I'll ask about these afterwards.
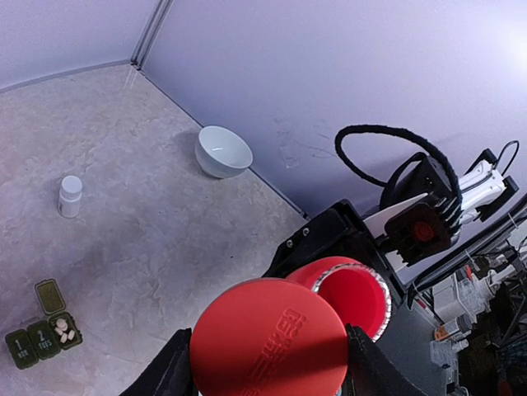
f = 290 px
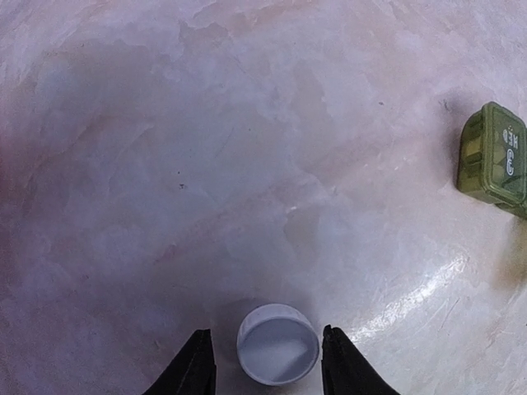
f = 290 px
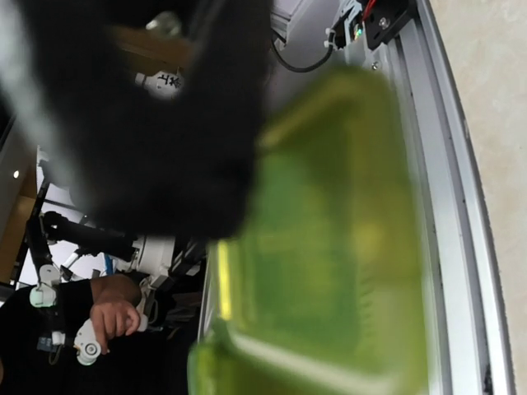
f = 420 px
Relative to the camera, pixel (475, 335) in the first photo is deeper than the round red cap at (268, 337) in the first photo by two thousand three hundred ten millimetres.
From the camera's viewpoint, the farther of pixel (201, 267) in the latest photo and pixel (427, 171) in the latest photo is pixel (201, 267) in the latest photo.
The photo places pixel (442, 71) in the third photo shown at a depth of three hundred twenty-one millimetres.
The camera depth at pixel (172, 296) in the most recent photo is one thousand fifty-five millimetres.
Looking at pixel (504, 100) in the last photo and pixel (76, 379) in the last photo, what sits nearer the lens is pixel (504, 100) in the last photo.
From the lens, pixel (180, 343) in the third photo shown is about nine hundred seventy-seven millimetres away.
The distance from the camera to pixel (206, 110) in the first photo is seven hundred forty-five millimetres.
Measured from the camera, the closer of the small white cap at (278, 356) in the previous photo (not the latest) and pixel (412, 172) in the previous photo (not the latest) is the small white cap at (278, 356) in the previous photo (not the latest).
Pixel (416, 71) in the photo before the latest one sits one hundred eighteen millimetres from the camera.
